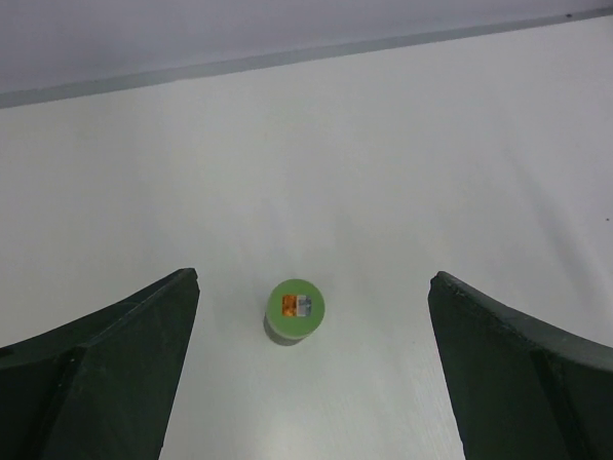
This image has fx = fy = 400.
viewer distance to the small green plastic bottle at [297, 310] (centimetres): 34
viewer distance to point [338, 39] (centimetres): 59
direct distance point [3, 399]–the small green plastic bottle at [297, 310] (centimetres): 29
point [64, 352] z-depth (centimetres): 7
